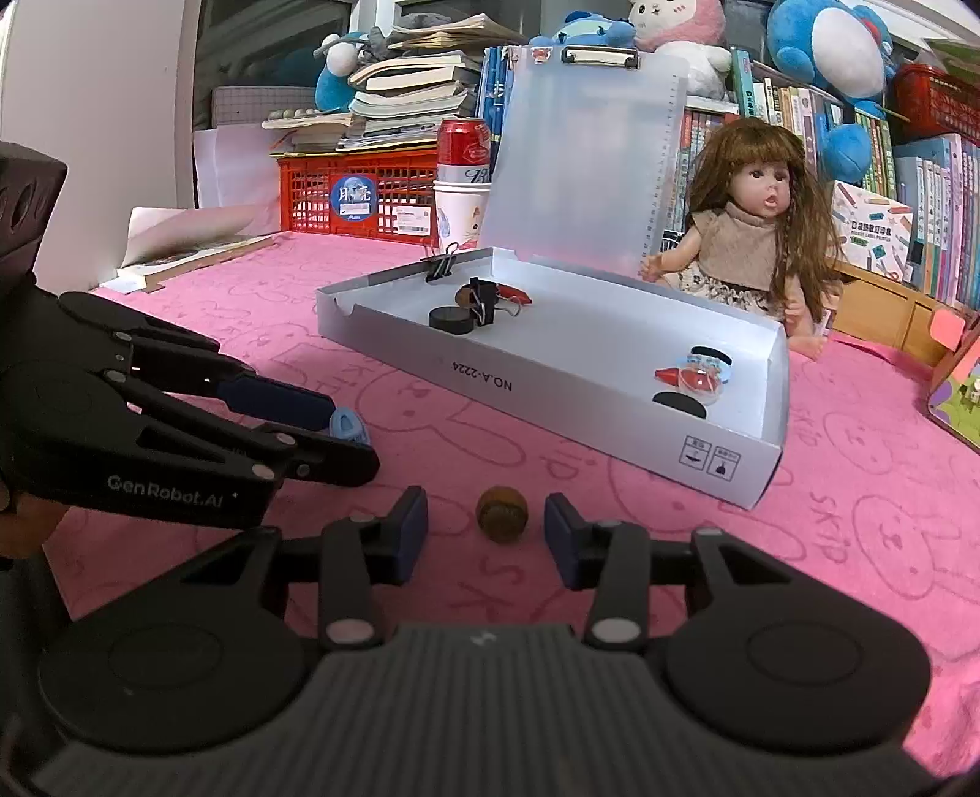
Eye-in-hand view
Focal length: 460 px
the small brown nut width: 0.8 inches
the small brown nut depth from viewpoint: 6.3 inches
